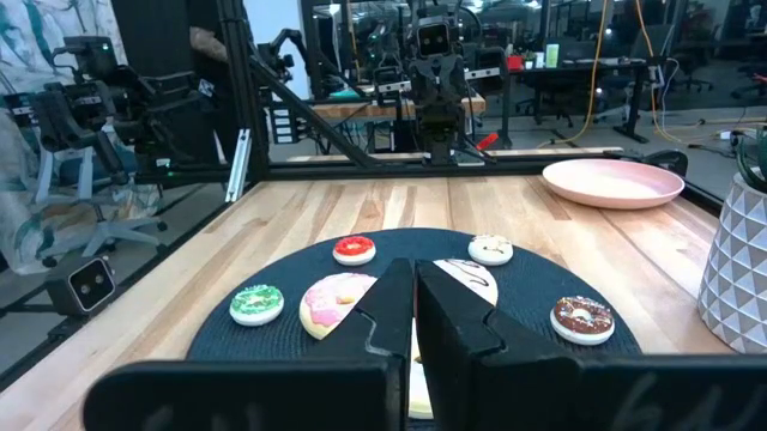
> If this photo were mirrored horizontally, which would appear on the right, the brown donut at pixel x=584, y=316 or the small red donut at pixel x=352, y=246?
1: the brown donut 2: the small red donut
2
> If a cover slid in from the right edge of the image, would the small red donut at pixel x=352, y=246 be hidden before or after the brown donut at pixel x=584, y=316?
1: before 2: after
2
